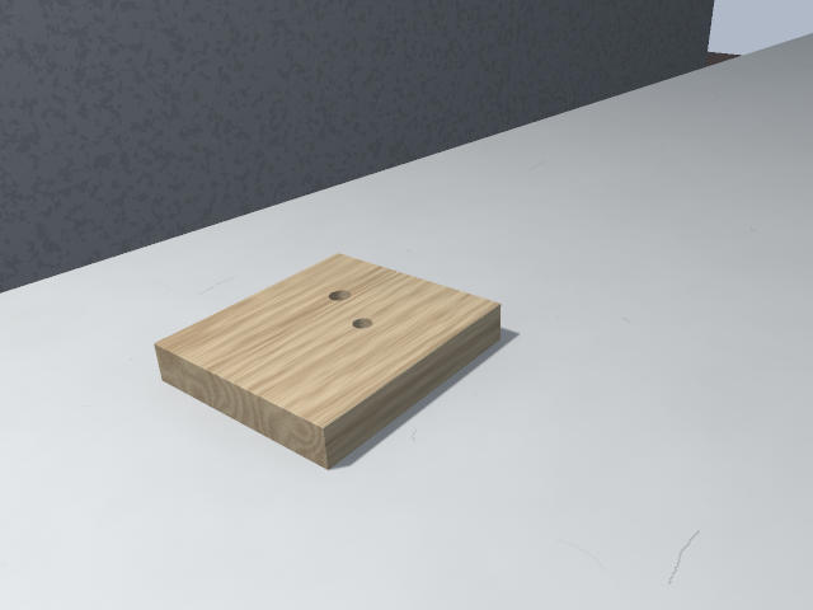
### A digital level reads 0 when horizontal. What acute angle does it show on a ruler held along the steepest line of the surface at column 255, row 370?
About 0°

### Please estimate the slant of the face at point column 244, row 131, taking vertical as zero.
About 0°

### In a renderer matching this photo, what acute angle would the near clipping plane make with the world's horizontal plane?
About 62°

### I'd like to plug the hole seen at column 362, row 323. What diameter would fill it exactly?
About 1cm

